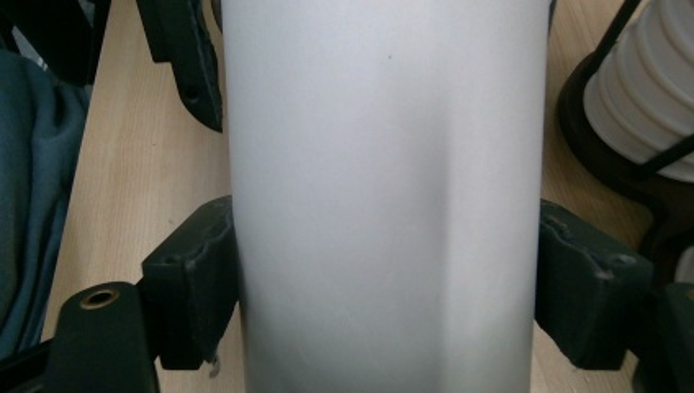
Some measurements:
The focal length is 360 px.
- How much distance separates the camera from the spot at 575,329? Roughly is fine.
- 0.07 metres
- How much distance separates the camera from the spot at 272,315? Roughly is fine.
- 0.07 metres
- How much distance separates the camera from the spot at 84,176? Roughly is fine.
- 0.21 metres
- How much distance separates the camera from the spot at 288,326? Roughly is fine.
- 0.07 metres
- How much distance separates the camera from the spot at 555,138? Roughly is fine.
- 0.20 metres
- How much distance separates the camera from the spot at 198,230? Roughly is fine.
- 0.07 metres
